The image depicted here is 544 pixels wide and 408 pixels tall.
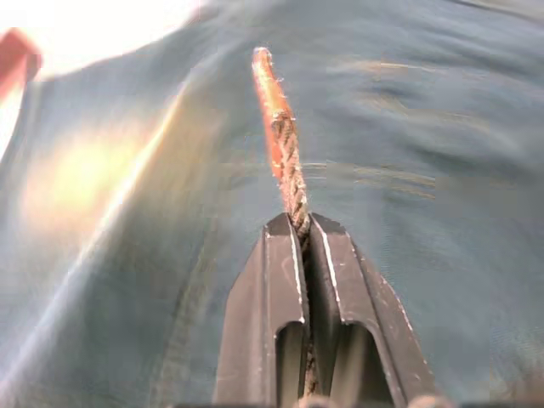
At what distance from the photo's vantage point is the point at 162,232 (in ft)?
0.579

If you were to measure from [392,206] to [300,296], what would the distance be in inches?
3.94

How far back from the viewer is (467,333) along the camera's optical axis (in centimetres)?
12.2

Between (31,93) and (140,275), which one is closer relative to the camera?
(140,275)

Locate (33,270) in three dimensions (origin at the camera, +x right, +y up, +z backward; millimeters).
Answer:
(-142, -40, -198)

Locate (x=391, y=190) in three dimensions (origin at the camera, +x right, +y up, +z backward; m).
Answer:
(0.054, 0.006, -0.153)

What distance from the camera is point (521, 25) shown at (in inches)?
6.77

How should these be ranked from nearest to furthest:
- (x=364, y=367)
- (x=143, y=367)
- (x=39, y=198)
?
(x=364, y=367), (x=143, y=367), (x=39, y=198)

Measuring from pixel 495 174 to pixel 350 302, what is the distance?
0.118 m

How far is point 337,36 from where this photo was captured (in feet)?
0.656

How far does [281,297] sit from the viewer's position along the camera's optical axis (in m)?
0.063

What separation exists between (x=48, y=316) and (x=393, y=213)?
187 millimetres

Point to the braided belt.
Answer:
[285,157]

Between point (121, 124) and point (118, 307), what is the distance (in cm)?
12.4

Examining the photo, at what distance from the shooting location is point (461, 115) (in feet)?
0.514

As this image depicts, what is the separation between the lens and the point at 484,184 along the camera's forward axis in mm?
143

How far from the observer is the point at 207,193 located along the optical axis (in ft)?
0.584

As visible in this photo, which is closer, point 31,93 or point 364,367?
point 364,367
